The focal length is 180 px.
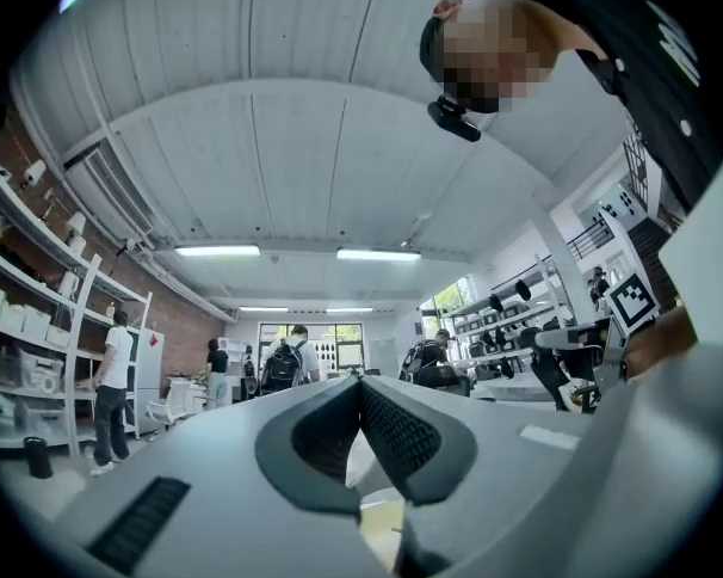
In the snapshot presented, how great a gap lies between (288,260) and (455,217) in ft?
9.300

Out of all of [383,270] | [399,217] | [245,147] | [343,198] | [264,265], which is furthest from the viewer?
[383,270]

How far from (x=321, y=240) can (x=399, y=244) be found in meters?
1.254

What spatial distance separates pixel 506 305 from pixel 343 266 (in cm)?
284.1

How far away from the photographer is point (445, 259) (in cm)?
312.4

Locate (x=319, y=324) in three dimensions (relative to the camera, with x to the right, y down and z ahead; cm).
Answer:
(-144.2, 120.7, 598.4)

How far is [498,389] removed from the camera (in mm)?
2658

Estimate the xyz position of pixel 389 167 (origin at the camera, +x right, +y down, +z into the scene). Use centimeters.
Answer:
(29.2, -125.9, 163.7)

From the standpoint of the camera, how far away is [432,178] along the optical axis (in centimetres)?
175.4

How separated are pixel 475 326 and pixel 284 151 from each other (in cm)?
363.5

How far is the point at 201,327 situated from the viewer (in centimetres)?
386.0

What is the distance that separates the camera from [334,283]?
4.026 meters

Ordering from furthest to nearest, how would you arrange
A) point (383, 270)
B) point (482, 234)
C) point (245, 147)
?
point (383, 270), point (482, 234), point (245, 147)

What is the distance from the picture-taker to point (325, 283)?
3993 millimetres

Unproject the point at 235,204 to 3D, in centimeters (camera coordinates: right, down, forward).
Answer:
(-155.2, -103.1, 181.8)

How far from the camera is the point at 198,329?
3.754 metres

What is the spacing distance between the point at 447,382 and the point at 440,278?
10.676 feet

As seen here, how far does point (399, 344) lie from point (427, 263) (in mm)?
3439

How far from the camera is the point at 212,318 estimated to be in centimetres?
451.1

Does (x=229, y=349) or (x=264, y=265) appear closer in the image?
(x=264, y=265)

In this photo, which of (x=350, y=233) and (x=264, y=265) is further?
(x=264, y=265)

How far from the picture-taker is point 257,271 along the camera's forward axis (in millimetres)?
3295

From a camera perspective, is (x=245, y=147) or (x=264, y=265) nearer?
(x=245, y=147)
